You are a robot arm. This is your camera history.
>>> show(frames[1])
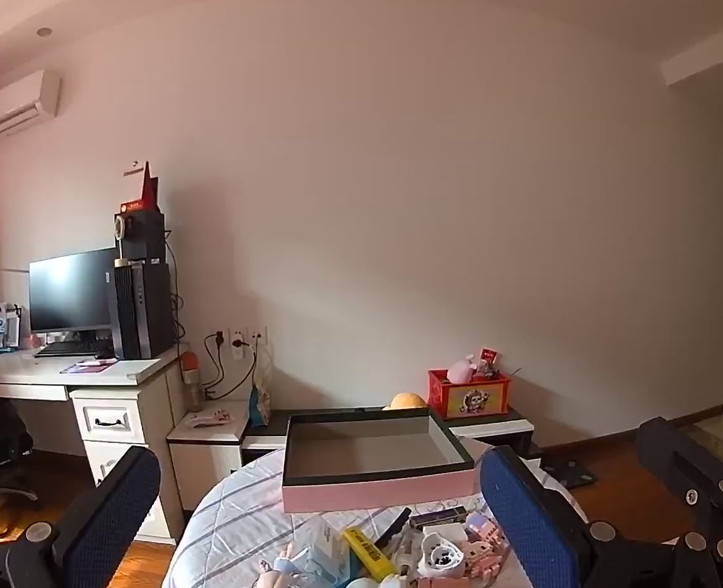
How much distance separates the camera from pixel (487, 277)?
about 1.78 m
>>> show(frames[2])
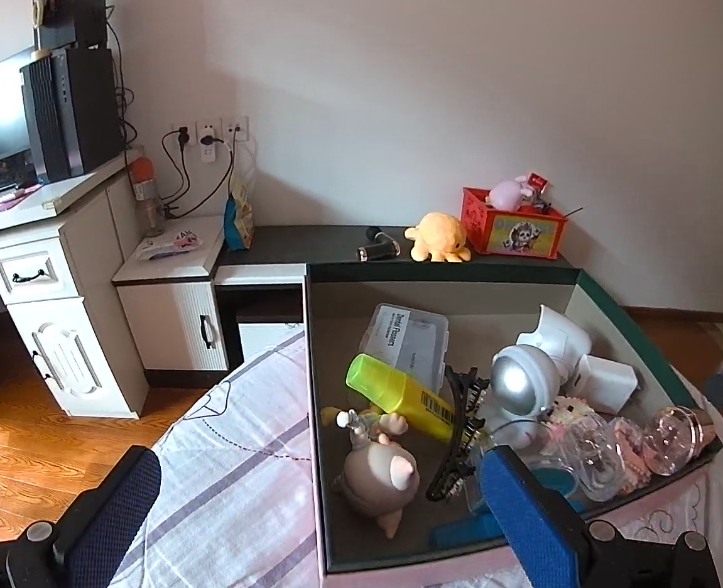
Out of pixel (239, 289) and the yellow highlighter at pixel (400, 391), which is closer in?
the yellow highlighter at pixel (400, 391)
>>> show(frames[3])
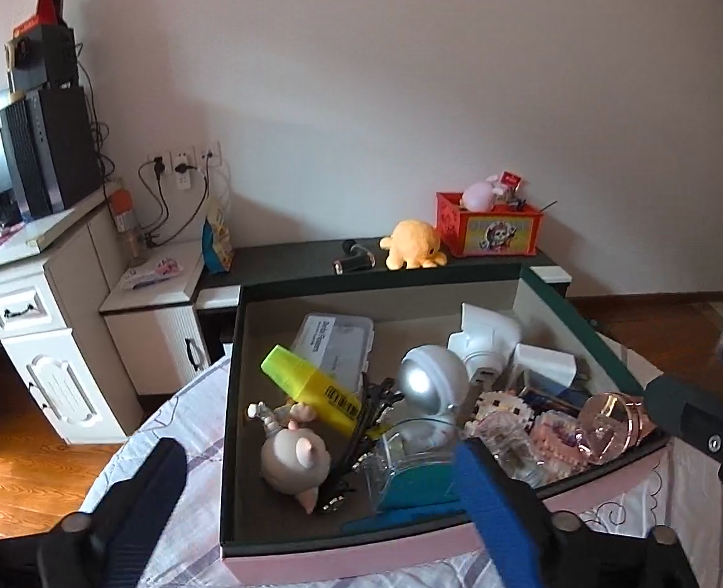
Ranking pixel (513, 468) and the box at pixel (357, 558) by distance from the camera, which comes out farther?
pixel (513, 468)
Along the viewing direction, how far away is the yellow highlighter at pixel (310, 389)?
about 0.23 m
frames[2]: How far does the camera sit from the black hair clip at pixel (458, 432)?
about 0.20 m
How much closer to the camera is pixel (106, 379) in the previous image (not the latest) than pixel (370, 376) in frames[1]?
0.82 m
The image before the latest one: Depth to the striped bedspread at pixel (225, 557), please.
about 0.16 m
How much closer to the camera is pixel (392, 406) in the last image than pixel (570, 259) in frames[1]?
1.60 m
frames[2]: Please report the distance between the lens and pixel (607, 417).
about 0.26 m
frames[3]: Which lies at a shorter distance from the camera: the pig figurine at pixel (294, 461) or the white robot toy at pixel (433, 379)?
the pig figurine
